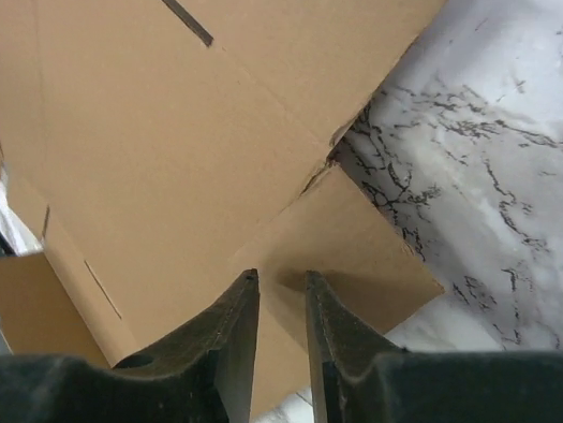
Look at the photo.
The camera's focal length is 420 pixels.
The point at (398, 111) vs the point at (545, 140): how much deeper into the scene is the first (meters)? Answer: 0.028 metres
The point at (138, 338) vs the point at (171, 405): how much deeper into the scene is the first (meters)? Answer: 0.233 metres
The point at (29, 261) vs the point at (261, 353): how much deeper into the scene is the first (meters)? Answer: 0.173 metres
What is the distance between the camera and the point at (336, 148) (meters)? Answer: 0.175 metres
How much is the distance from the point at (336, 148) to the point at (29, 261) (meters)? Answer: 0.328 metres
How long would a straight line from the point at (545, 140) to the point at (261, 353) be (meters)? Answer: 0.152 metres
